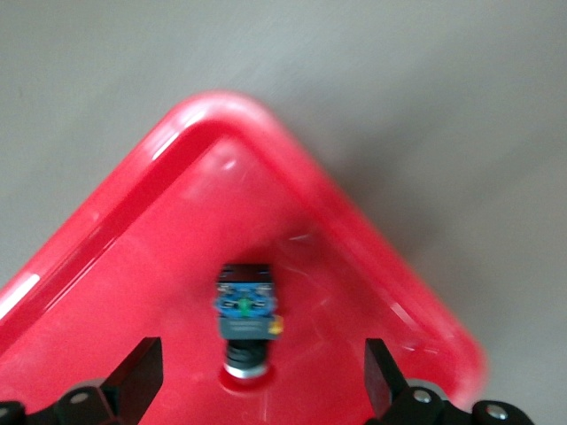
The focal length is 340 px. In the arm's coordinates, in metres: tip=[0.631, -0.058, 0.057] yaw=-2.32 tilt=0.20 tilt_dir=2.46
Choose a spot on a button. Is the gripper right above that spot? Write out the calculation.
Button: at (245, 317)
Going straight down, the gripper lands at: (267, 304)
Error right in the image ≈ -0.012 m
Error up in the image ≈ -0.007 m
Image right, in the arm's axes = (cos(yaw), sin(yaw)) = (cos(-2.32), sin(-2.32)) = (-0.681, -0.732)
Image up, in the arm's axes = (-sin(yaw), cos(yaw)) = (0.732, -0.681)
Move = error right × image right + error up × image up = -0.012 × (-0.681, -0.732) + (-0.007) × (0.732, -0.681) = (0.003, 0.014) m
New position = tip + move = (0.631, -0.058) + (0.003, 0.014) = (0.634, -0.044) m
Distance to move = √(0.003² + 0.014²) = 0.014 m
Lined up (within 0.02 m)? 0.014 < 0.02, so yes
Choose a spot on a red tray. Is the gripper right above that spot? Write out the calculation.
Red tray: at (134, 293)
Going straight down, the gripper lands at: (267, 304)
Error right in the image ≈ -0.089 m
Error up in the image ≈ -0.005 m, after correcting for the viewing angle (in raw pixels, the point is above the landing spot)
Image right, in the arm's axes = (cos(yaw), sin(yaw)) = (cos(-2.32), sin(-2.32)) = (-0.681, -0.732)
Image up, in the arm's axes = (-sin(yaw), cos(yaw)) = (0.732, -0.681)
Move = error right × image right + error up × image up = -0.089 × (-0.681, -0.732) + (-0.005) × (0.732, -0.681) = (0.057, 0.069) m
New position = tip + move = (0.631, -0.058) + (0.057, 0.069) = (0.688, 0.011) m
Distance to move = √(0.057² + 0.069²) = 0.089 m
Lined up (within 0.02 m)? 0.089 ≥ 0.02, so no
